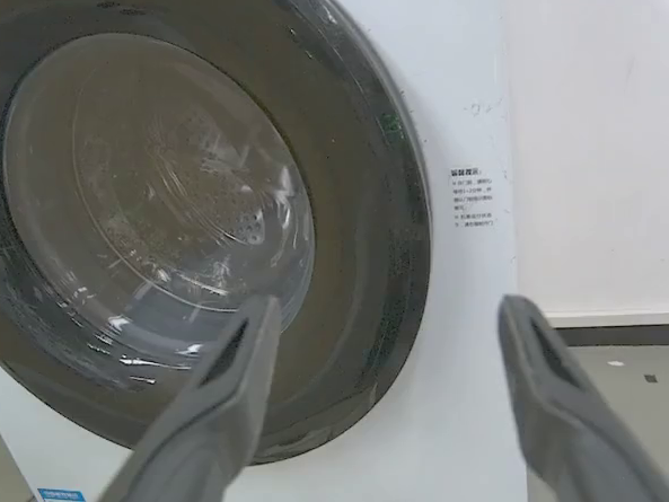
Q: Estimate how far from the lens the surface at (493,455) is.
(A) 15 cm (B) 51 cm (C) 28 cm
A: B
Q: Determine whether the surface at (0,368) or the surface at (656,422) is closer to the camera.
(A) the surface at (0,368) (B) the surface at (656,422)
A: A
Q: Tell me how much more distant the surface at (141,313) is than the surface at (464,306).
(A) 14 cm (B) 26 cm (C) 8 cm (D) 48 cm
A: A
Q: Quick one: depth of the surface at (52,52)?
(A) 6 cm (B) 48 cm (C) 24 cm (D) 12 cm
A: B
